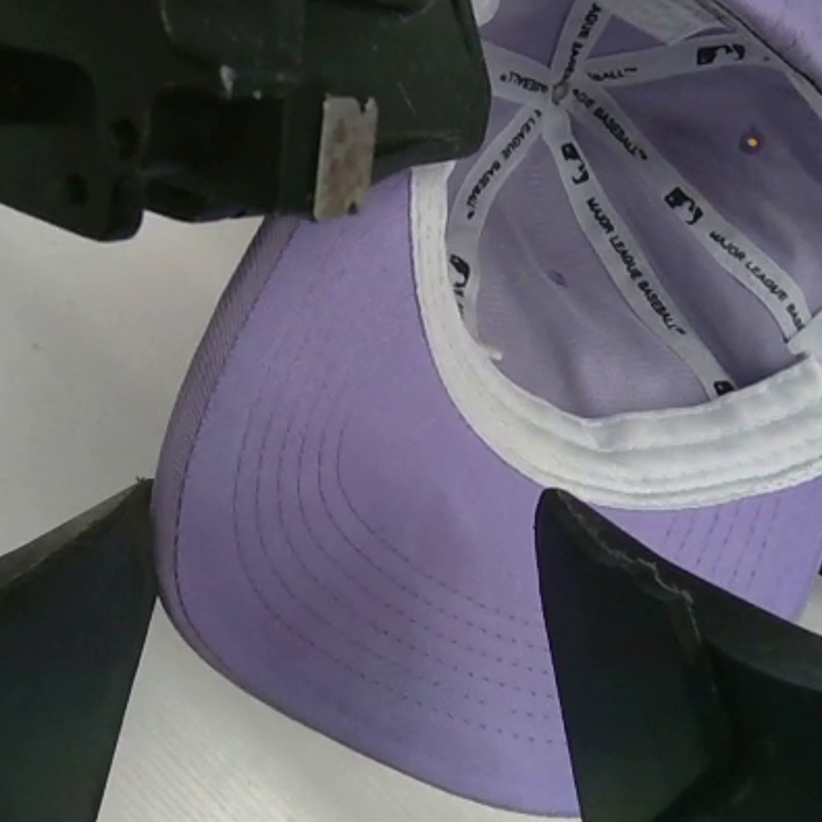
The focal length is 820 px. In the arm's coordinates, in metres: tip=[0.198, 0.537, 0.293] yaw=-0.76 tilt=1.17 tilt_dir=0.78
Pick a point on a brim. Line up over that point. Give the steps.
Brim: at (346, 533)
Going straight down, the gripper lands at: (344, 517)
Error right in the image ≈ 0.001 m
Error up in the image ≈ -0.003 m
Image right, in the arm's axes = (cos(yaw), sin(yaw)) = (cos(-0.76), sin(-0.76)) = (0.725, -0.689)
Image up, in the arm's axes = (-sin(yaw), cos(yaw)) = (0.689, 0.725)
Move = error right · image right + error up · image up = 0.001 · (0.725, -0.689) + (-0.003) · (0.689, 0.725) = (-0.001, -0.003) m
New position = tip + move = (0.198, 0.537) + (-0.001, -0.003) = (0.197, 0.534) m
Distance to move = √((-0.001)² + (-0.003)²) = 0.003 m
Lined up before the move (within 0.02 m)? 0.003 < 0.02, so yes
